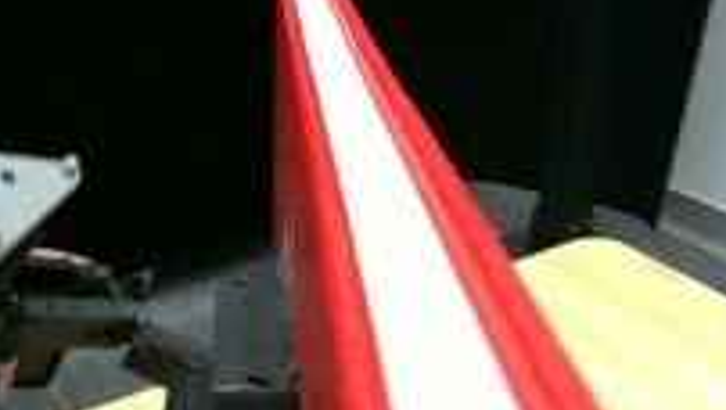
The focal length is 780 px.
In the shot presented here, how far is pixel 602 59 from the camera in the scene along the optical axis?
1.522 metres

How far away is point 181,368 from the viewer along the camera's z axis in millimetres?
312

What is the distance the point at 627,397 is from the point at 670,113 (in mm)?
1191

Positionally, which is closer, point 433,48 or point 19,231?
point 19,231

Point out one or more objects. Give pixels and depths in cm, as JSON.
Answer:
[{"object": "white page block", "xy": [436, 386], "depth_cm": 6.1}]

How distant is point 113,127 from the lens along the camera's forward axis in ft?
4.338

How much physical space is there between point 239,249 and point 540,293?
113.8cm

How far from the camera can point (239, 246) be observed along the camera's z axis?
5.314ft

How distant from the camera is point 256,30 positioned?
1409mm

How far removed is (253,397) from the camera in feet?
0.292

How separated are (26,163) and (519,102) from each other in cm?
149.9

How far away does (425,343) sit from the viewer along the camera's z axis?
0.066 meters

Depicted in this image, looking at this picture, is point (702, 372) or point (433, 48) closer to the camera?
point (702, 372)

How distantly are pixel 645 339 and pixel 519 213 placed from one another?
132.3cm

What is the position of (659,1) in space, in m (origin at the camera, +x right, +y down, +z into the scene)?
(0.503, -0.345, 1.458)

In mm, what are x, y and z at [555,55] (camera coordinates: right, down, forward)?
(354, -276, 1560)

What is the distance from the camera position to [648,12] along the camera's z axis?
1.474 metres

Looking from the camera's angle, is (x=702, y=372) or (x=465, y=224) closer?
(x=465, y=224)
